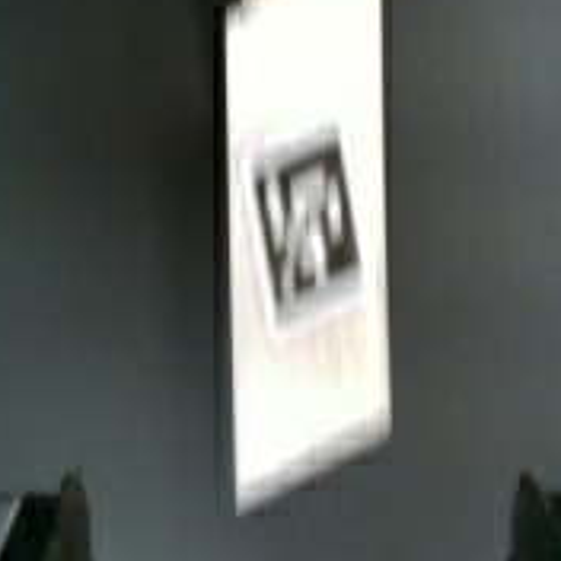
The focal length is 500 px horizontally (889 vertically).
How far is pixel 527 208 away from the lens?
145 mm

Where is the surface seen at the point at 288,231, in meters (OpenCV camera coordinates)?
(0.002, -0.006, 0.107)

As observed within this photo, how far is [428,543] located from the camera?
0.476 ft

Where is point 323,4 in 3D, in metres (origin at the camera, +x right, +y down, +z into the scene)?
(0.009, -0.033, 0.107)

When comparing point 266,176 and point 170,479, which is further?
point 170,479

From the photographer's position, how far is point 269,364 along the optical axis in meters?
0.107

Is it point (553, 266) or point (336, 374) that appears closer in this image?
point (336, 374)

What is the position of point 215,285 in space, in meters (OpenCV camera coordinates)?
(-0.019, 0.001, 0.143)

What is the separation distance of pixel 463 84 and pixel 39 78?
4.74 inches

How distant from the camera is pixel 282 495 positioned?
0.144 m

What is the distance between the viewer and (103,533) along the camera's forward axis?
0.142m

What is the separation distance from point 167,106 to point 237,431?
0.062m

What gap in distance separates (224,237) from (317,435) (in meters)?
0.049

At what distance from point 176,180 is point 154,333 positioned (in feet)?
0.083

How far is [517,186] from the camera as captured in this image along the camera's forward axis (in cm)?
14.5

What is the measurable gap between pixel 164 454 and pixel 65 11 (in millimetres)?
76

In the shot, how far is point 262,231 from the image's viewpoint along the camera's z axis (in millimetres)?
107

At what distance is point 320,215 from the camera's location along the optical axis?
0.352ft

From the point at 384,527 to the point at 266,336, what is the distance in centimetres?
6.0

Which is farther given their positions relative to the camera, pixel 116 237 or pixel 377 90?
pixel 116 237

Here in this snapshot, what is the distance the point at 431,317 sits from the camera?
145 mm
